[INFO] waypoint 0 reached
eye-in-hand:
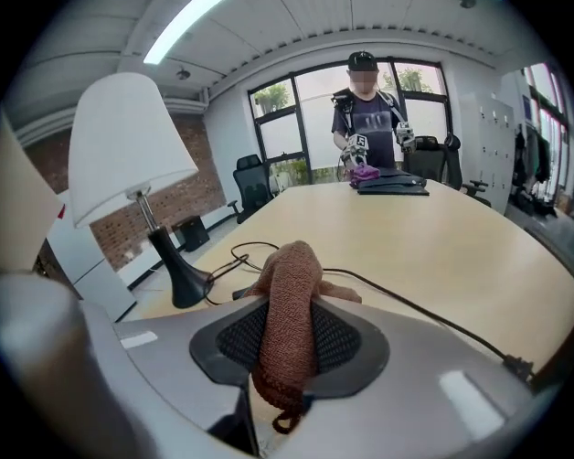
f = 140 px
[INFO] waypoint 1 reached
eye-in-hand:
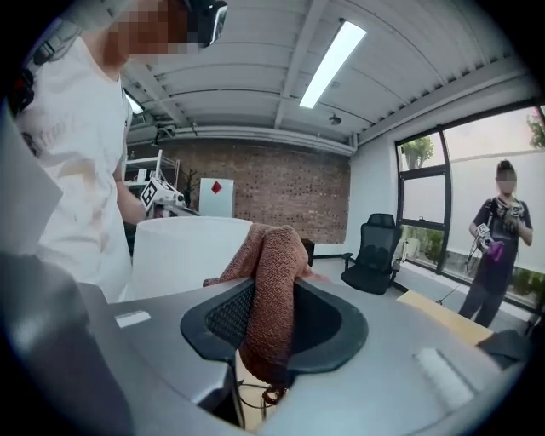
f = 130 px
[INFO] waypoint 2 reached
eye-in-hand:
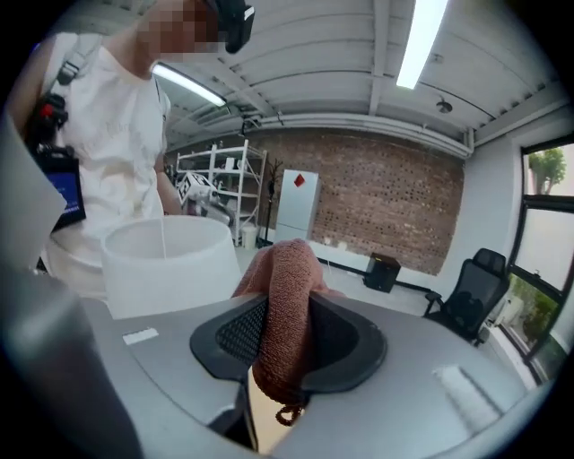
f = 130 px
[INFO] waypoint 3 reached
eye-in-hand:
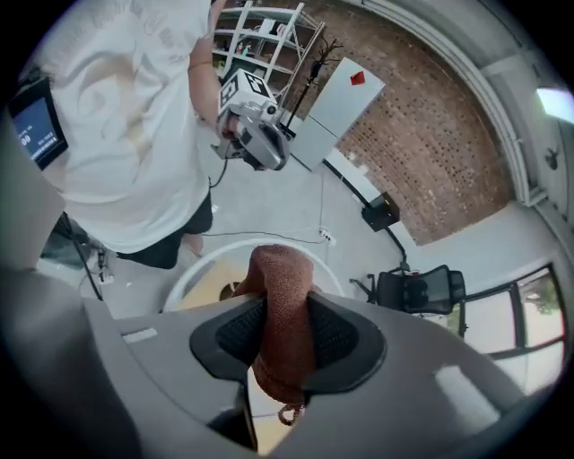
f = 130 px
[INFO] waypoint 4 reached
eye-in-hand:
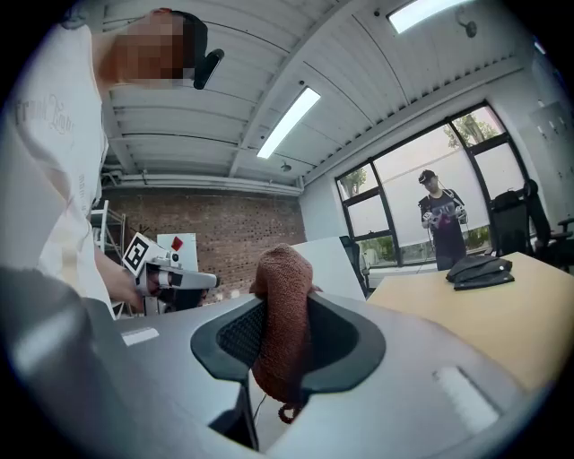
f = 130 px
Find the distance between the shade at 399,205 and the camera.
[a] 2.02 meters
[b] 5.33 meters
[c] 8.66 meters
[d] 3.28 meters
a
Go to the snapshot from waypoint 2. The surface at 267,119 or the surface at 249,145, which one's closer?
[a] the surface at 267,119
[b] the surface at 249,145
a
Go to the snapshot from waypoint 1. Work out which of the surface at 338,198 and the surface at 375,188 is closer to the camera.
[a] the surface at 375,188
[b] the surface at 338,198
a
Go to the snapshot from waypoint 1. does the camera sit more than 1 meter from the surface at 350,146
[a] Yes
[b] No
a
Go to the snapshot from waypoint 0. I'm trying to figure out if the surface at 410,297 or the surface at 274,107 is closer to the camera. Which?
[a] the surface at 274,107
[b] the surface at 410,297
b
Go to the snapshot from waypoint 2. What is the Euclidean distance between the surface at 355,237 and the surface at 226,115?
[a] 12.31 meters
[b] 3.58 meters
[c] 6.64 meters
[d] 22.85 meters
b
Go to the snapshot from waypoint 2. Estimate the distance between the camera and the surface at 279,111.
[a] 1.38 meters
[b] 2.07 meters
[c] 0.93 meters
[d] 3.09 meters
b
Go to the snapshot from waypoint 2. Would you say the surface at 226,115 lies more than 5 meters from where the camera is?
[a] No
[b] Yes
a
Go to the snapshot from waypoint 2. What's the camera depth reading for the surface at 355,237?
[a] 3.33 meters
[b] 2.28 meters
b
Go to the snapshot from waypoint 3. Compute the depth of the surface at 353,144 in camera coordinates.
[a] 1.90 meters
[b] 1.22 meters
a
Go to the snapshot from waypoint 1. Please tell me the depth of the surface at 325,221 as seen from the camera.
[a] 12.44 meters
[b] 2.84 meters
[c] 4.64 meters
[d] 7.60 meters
b
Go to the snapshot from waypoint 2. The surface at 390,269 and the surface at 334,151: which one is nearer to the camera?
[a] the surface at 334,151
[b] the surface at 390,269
b
